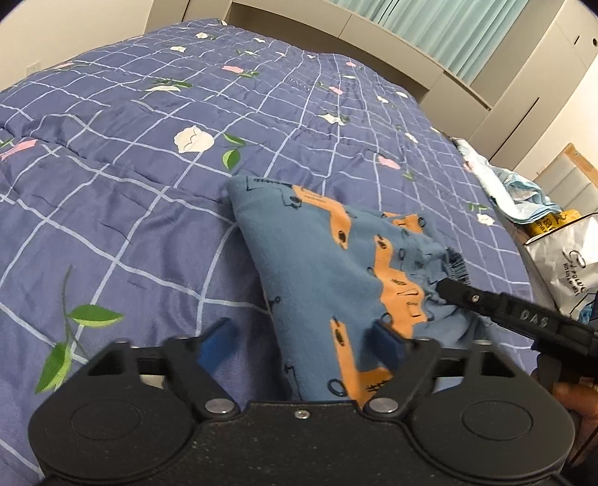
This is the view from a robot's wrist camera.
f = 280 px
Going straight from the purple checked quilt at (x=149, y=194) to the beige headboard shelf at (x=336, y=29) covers 166.3 centimeters.
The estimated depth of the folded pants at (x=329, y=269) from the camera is 15.9 centimeters.
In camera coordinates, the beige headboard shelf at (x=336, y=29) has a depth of 120.9 centimeters.
